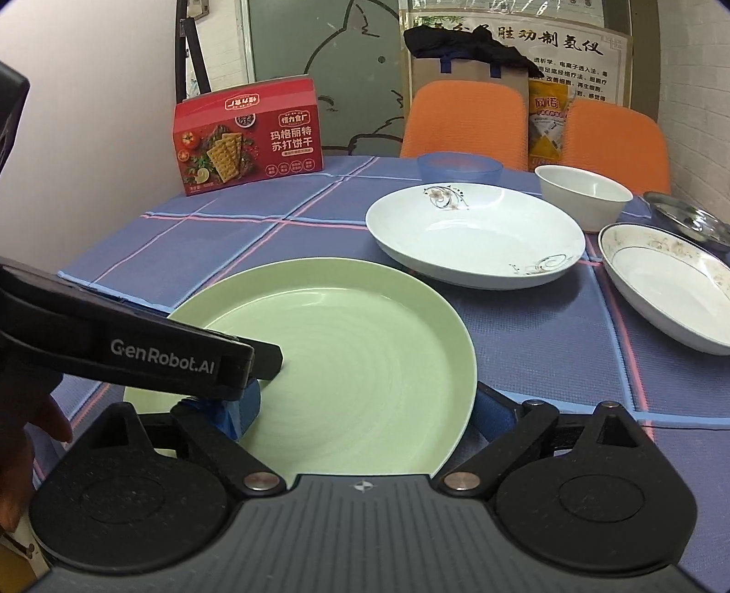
depth check: the white floral plate @ (475, 233) vs the spot at pixel (356, 370), which is farther
the white floral plate @ (475, 233)
For this image, is the camera closer to the red cracker box @ (248, 136) or not, when compared with the green plate @ (365, 329)? Return a boolean.
false
Quick one: depth of the spot at pixel (243, 231)?
That's 33.5 cm.
